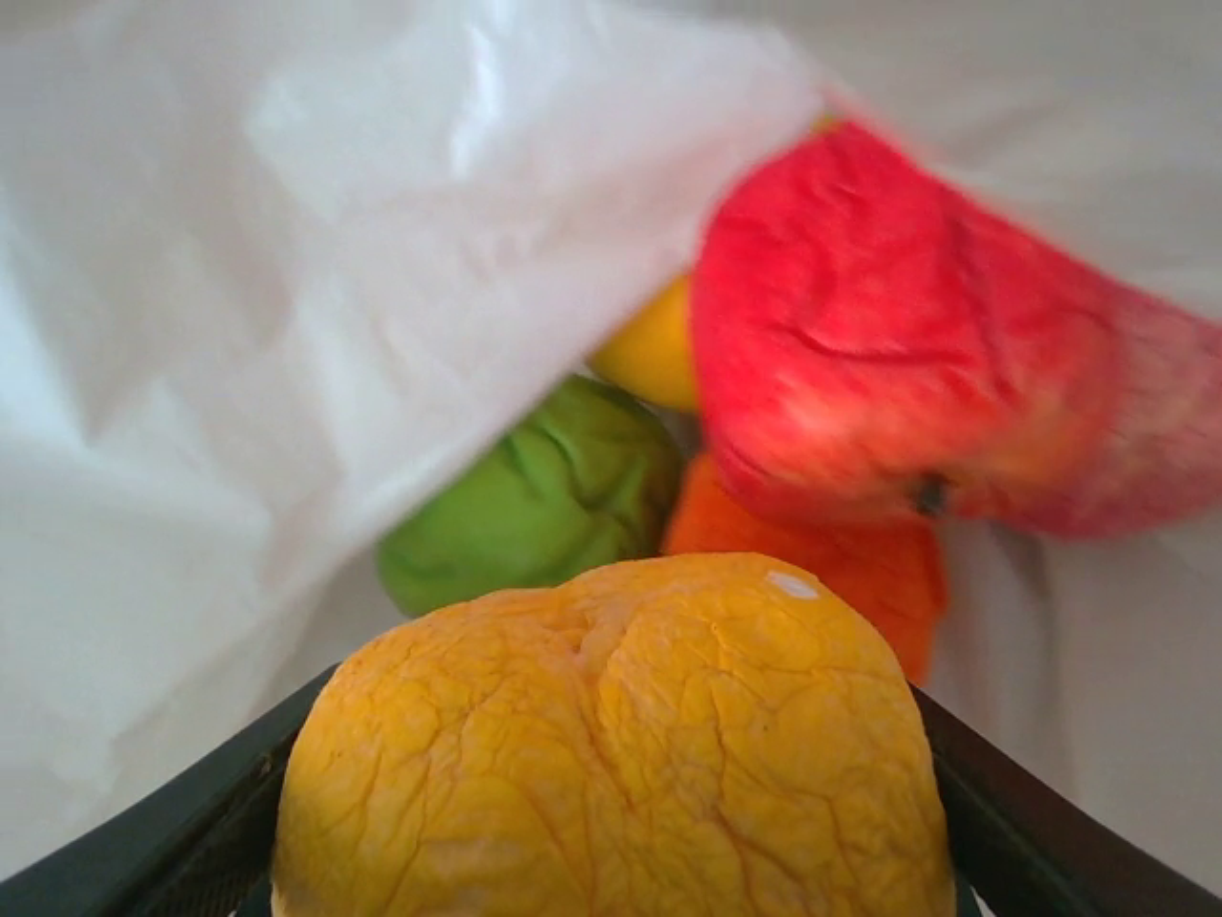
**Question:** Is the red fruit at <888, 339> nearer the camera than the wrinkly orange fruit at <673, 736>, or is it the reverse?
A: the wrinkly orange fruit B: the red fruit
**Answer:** A

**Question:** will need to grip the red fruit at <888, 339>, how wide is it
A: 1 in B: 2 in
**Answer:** B

